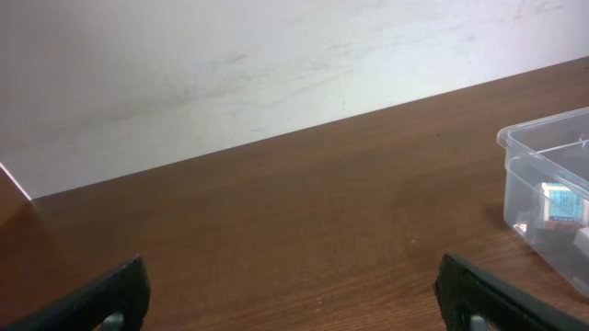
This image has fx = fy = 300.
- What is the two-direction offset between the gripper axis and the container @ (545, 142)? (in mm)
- right by 234 mm and down by 30 mm
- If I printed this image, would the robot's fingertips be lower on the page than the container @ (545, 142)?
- yes
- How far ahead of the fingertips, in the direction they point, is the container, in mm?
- approx. 187 mm
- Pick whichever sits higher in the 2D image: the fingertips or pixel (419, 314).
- the fingertips
